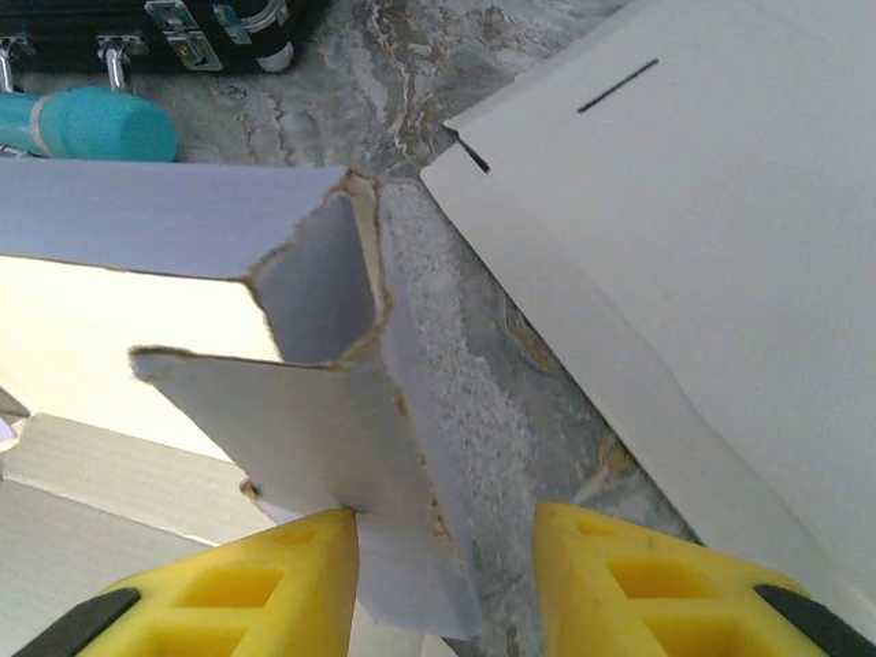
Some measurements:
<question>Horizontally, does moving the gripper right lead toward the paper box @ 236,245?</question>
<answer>no</answer>
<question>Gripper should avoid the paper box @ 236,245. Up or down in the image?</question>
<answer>down</answer>
